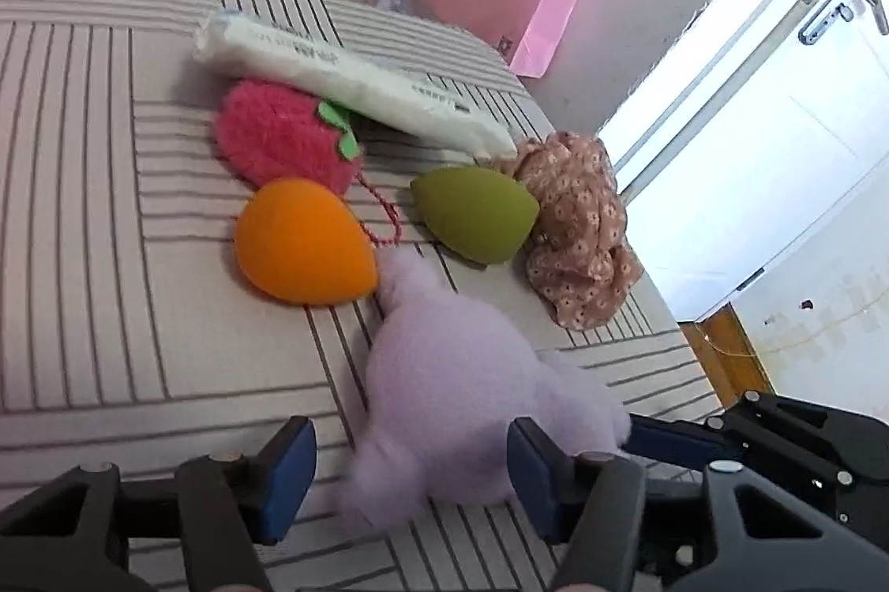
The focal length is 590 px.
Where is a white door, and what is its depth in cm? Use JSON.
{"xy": [821, 67], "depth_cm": 71.0}
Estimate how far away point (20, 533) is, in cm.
6.7
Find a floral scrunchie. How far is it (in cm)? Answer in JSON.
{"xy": [576, 233], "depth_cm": 23.9}
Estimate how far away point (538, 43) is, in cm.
78.9
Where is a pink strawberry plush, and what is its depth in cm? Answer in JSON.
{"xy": [280, 134], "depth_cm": 19.9}
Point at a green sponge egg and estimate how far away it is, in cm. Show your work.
Position in the image: (474, 213)
Opposite edges: (415, 177), (525, 240)
Apparent span = √((525 - 415)² + (240 - 177)²) = 127 px
Actual span ≈ 5.3 cm
Depth = focal length × actual span / apparent span = 590 × 5.3 / 127 = 24.6 cm
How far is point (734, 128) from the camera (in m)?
0.794
